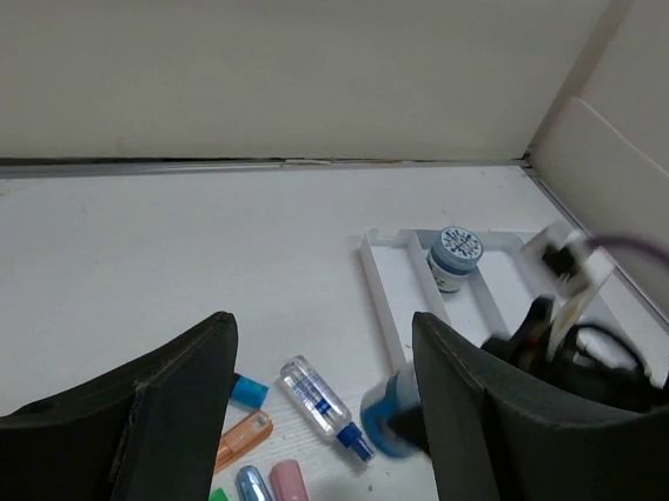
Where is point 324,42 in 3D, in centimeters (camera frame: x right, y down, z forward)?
(-1.4, -29.5, 66.4)

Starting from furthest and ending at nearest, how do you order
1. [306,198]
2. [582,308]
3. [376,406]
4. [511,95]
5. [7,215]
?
[511,95], [306,198], [7,215], [376,406], [582,308]

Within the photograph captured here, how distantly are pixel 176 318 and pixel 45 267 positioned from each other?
0.159 meters

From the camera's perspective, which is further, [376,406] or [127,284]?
[127,284]

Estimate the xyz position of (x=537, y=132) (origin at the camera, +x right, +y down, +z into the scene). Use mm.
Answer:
(430, -250, 973)

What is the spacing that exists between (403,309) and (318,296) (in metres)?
0.113

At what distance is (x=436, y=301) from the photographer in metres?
0.611

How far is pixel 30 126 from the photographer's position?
601mm

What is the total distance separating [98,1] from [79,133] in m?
0.176

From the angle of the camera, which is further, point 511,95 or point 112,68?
point 511,95

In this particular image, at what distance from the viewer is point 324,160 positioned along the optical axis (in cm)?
80.4

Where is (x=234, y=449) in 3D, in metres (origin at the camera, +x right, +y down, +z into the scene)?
(-0.093, 0.187, 0.423)

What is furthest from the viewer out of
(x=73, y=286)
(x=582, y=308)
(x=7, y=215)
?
(x=7, y=215)

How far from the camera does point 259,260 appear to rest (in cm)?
60.4

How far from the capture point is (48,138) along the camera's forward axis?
62.0 cm

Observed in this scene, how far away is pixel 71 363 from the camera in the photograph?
0.451 metres

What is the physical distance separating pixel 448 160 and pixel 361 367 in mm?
546

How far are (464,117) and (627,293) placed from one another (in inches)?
16.47

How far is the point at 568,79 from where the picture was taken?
89.2cm

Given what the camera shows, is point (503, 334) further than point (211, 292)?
Yes

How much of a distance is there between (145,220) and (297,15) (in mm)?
337

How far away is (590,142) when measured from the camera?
88.8cm

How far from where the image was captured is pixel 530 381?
8.6cm
